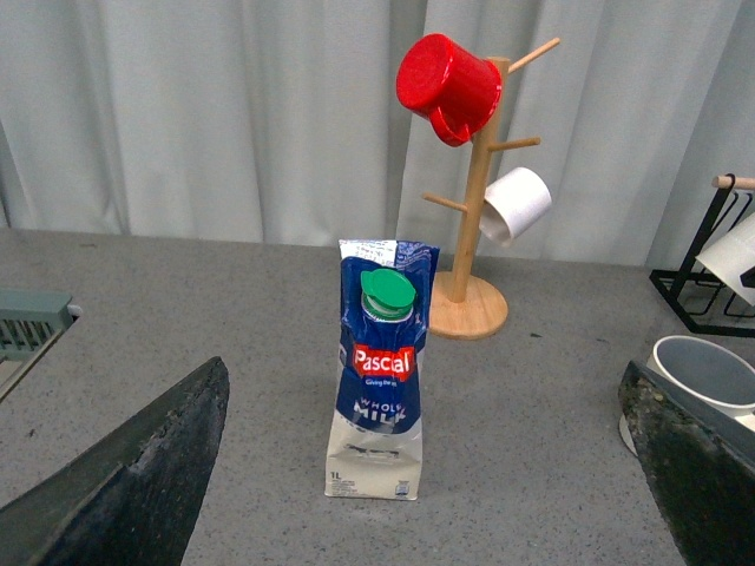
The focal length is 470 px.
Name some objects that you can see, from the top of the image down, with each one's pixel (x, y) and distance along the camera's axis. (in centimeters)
red mug: [440, 81], 38.7 cm
white mug: [512, 203], 51.2 cm
black wire rack: [697, 296], 65.3 cm
wooden mug tree: [465, 305], 58.8 cm
gray plastic crate: [28, 318], 55.2 cm
white mug: [710, 373], 41.2 cm
blue milk carton: [374, 451], 32.7 cm

